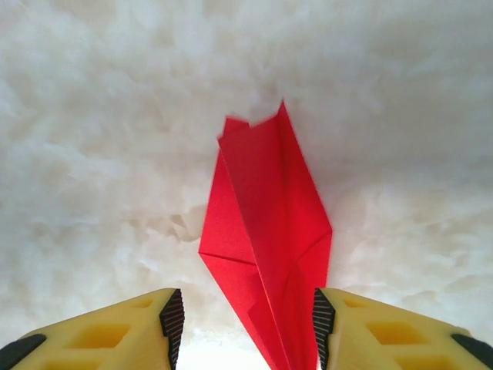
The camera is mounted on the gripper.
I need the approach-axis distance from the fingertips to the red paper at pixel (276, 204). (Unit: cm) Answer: 9.8 centimeters
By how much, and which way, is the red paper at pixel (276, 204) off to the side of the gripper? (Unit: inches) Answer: Right: 0.7 inches
